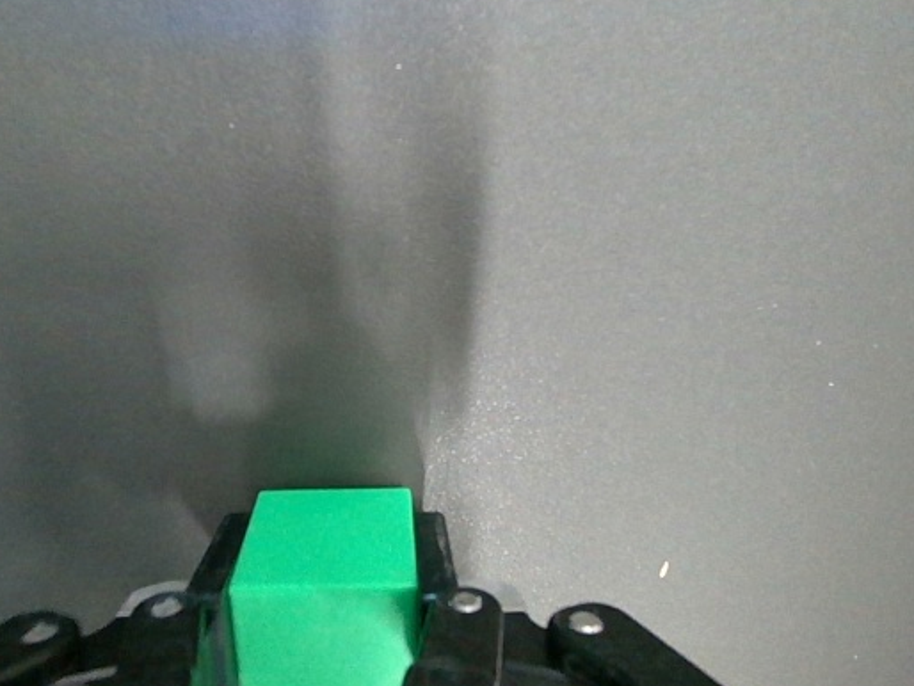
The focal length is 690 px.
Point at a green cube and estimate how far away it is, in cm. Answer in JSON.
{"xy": [324, 582], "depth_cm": 12.2}
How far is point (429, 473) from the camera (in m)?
0.164
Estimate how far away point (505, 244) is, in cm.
14.8
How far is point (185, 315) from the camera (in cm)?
14.6
